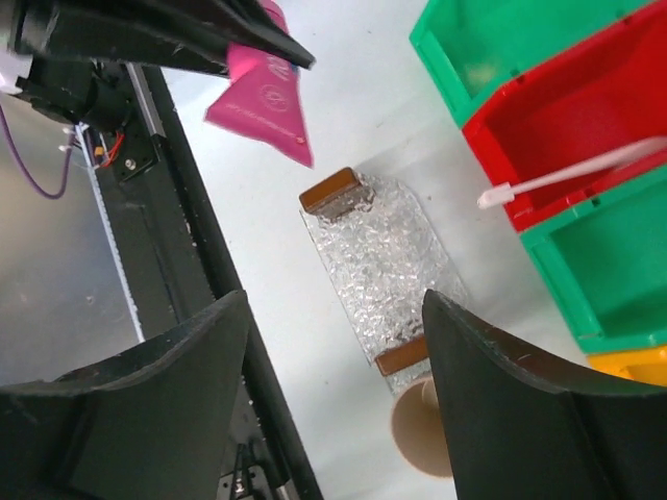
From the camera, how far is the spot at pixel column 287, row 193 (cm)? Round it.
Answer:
Depth: 50 cm.
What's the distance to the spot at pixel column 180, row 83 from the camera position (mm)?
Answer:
I'd say 566 mm.
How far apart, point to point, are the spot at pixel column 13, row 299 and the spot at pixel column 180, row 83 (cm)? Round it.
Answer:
Somewhere around 42 cm.
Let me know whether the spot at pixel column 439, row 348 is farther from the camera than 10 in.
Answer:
no
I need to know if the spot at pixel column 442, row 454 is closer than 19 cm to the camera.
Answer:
no
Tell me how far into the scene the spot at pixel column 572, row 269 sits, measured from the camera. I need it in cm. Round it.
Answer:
The depth is 39 cm.
